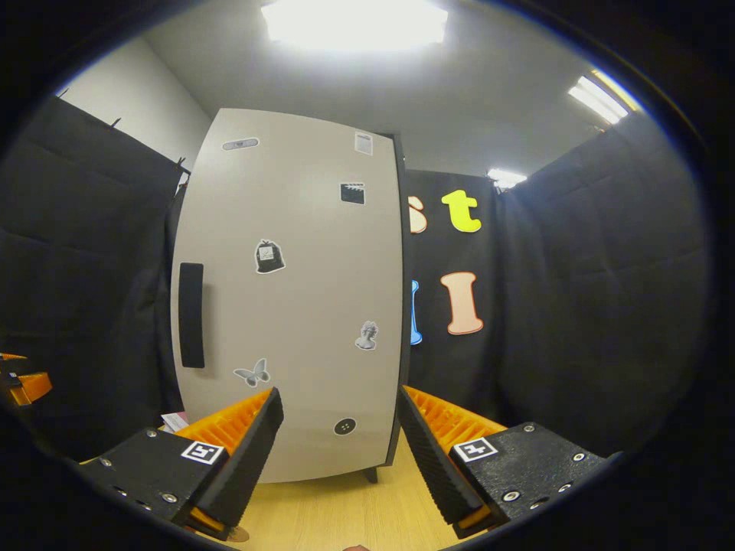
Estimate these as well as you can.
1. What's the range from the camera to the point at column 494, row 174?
117.8 centimeters.
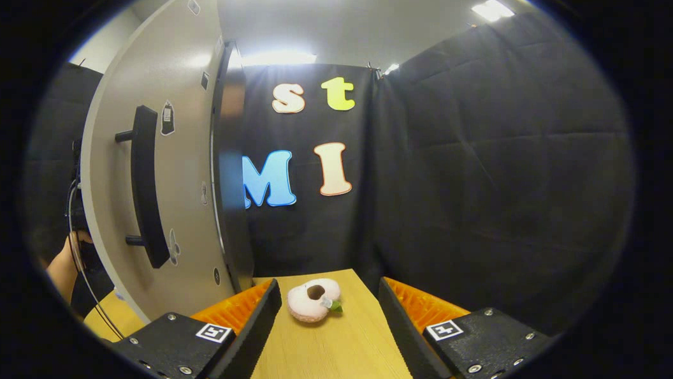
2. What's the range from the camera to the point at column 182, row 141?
22.5 centimeters.
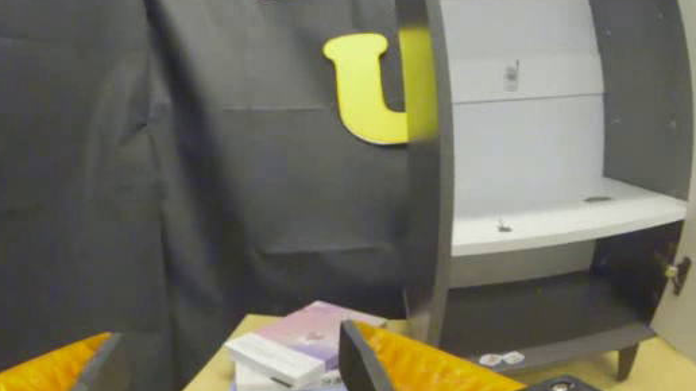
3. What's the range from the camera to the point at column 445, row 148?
47.9 centimeters.
